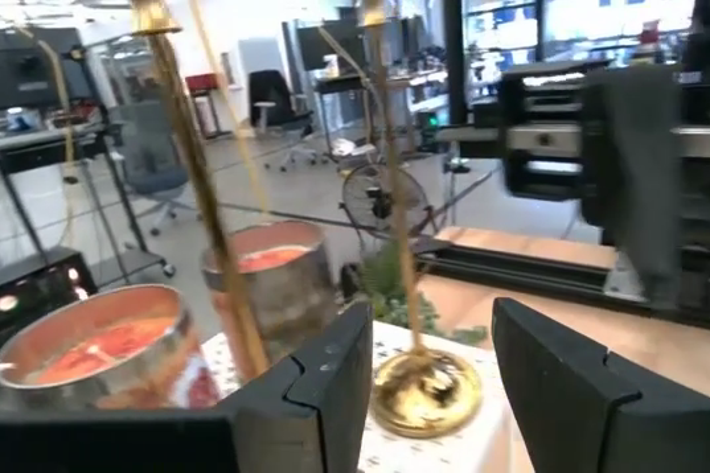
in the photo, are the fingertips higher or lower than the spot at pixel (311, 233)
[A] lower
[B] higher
A
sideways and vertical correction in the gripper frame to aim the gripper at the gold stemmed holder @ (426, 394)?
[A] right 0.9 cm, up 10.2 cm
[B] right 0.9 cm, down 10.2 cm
B
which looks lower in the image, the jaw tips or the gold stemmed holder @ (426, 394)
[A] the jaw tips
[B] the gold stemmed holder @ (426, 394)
B
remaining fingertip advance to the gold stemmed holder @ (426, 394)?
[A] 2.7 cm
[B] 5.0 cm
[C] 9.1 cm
C
